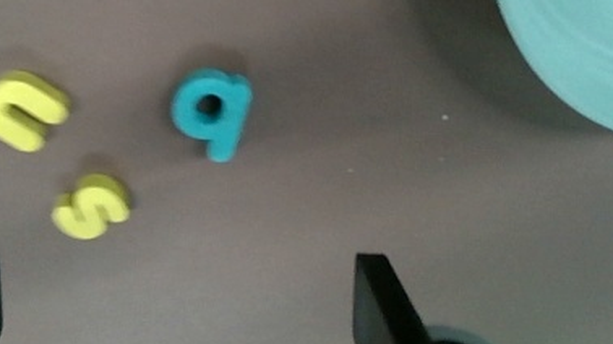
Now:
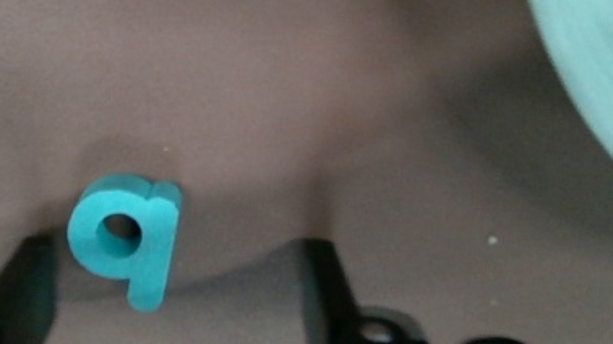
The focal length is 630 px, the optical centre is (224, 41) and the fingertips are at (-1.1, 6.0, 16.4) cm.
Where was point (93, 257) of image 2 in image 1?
[187, 124]
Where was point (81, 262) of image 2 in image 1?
[179, 127]
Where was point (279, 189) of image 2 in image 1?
[310, 77]
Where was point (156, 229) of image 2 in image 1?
[234, 105]
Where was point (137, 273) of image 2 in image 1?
[217, 135]
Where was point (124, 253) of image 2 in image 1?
[208, 121]
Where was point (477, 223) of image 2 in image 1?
[435, 104]
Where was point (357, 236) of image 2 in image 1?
[356, 112]
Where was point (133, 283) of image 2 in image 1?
[214, 142]
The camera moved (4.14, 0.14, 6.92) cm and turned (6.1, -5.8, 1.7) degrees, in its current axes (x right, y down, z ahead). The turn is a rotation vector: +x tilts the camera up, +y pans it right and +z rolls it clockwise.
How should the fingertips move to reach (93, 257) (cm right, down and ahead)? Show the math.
In image 1: (187, 124)
Lens distortion: small
Corrected for the turn = (187, 124) rotated by (-6.1, 5.8, -1.7) degrees = (254, 194)
Disparity in x = 254 − 93 = 161 px
Pixels from centre = 254 − 224 = 30 px
Depth = (focal length × move right − pixels from centre × move ahead) / disparity = (630 × 4.14 − 30 × 6.92) / 161 = (2608.2 − 207.6) / 161 = 2400.6 / 161 = 14.9 cm
Right of the camera = (x − centre x) × depth / focal length = (93 − 224) × 14.9 / 630 = -3.1 cm
Down from the camera = (y − centre y) × depth / focal length = (257 − 41) × 14.9 / 630 = 5.1 cm
Offset = (right, down, depth) − fingertips = (-3.1, 5.1, 14.9) − (-1.1, 6.0, 16.4) = (-2.0, -0.9, -1.5) cm
If I closed now, would that point be between the fingertips? maybe
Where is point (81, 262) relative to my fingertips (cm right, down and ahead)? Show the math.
In image 1: (179, 127)
Lens distortion: small
Corrected for the turn = (179, 127) rotated by (-6.1, 5.8, -1.7) degrees = (246, 197)
Disparity in x = 246 − 81 = 165 px
Pixels from centre = 246 − 224 = 22 px
Depth = (focal length × move right − pixels from centre × move ahead) / disparity = (630 × 4.14 − 22 × 6.92) / 165 = (2608.2 − 152.24) / 165 = 2455.96 / 165 = 14.9 cm
Right of the camera = (x − centre x) × depth / focal length = (81 − 224) × 14.9 / 630 = -3.4 cm
Down from the camera = (y − centre y) × depth / focal length = (262 − 41) × 14.9 / 630 = 5.2 cm
Offset = (right, down, depth) − fingertips = (-3.4, 5.2, 14.9) − (-1.1, 6.0, 16.4) = (-2.3, -0.8, -1.5) cm
If I closed now, would that point be between the fingertips? maybe
